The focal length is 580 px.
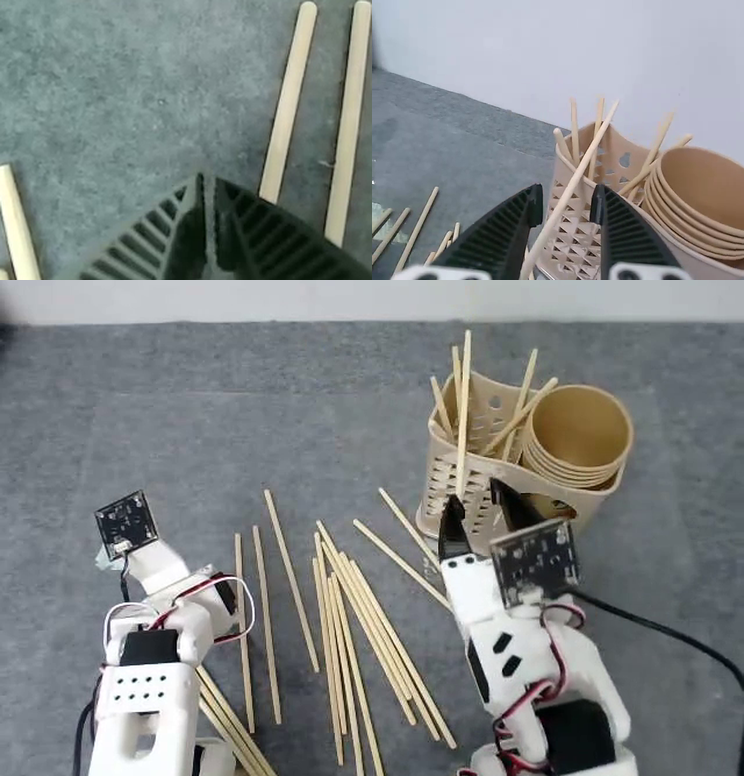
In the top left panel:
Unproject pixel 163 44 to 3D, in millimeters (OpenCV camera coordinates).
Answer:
(-7, -29, 175)

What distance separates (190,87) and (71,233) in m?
0.053

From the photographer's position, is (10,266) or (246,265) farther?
(10,266)

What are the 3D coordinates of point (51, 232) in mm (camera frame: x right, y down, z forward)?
(-36, 25, 165)

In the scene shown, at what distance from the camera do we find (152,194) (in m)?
0.170

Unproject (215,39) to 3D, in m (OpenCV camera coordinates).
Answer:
(0.009, -0.031, 0.177)

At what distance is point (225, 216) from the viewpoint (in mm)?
116

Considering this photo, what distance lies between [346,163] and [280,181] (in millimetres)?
22

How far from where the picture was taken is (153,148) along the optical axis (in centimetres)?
17.1

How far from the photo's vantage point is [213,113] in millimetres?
174

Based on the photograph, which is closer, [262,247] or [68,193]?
[262,247]

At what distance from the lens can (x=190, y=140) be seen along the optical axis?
6.80 inches

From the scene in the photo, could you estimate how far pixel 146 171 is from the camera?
17.0cm

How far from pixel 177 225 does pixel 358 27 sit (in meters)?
0.106

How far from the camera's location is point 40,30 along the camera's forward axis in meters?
0.170

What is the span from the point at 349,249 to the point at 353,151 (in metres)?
0.030

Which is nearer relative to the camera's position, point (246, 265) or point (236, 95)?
point (246, 265)

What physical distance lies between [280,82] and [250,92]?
0.033ft

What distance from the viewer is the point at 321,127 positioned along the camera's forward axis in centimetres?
17.9

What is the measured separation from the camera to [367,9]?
18.4 cm

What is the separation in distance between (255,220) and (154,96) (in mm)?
70
